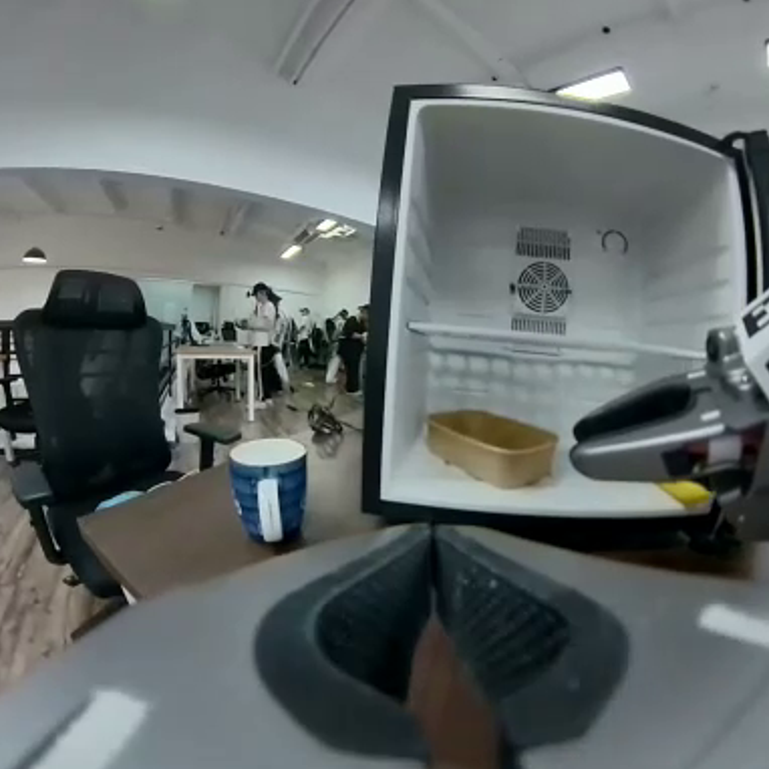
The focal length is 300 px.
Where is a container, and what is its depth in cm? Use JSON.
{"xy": [502, 451], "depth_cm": 30.5}
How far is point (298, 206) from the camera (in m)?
2.501
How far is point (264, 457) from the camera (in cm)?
26.5
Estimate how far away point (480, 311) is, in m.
0.471
